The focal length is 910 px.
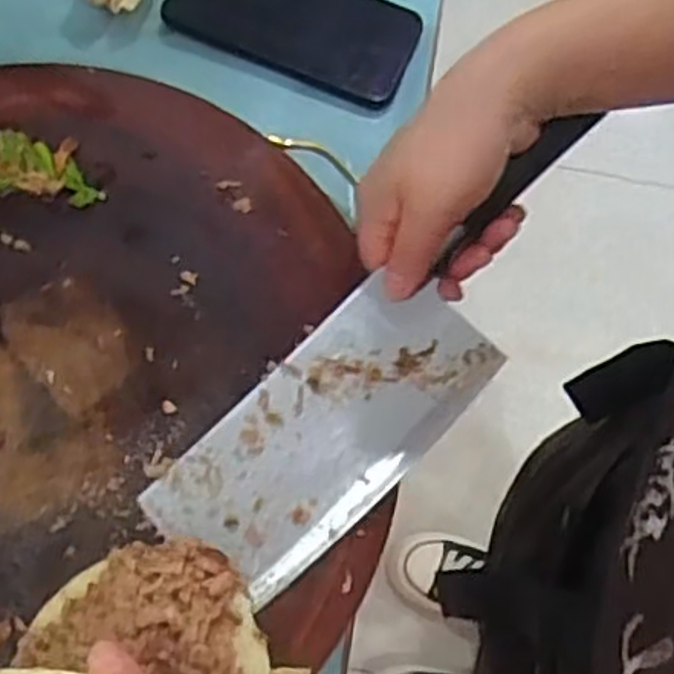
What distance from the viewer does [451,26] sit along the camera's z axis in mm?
1793

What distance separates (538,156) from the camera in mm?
428

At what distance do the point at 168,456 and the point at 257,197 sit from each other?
147mm

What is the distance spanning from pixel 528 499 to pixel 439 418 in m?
0.209

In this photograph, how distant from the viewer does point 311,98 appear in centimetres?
55.3

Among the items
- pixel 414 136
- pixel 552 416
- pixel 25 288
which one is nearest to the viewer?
pixel 414 136

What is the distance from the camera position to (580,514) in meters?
0.504

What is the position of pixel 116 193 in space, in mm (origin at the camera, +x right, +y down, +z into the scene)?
(-119, -78, 484)

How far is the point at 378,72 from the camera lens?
55.5 cm

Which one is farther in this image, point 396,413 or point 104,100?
point 104,100

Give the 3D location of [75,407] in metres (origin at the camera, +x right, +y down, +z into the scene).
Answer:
(-0.131, 0.035, 0.451)

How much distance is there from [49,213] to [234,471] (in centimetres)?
17.4

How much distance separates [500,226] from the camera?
1.431 feet

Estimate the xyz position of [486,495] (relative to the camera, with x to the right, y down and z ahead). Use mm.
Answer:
(216, 229, 1330)

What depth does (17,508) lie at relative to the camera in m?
0.433

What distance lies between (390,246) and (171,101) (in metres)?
0.164

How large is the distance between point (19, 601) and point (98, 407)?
9.7cm

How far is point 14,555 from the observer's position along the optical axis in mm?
427

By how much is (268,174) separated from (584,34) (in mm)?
184

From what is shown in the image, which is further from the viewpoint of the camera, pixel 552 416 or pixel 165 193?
pixel 552 416

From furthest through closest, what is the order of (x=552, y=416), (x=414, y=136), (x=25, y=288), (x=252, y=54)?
(x=552, y=416)
(x=252, y=54)
(x=25, y=288)
(x=414, y=136)

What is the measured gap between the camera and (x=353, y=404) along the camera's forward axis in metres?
0.436

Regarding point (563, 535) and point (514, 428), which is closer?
point (563, 535)
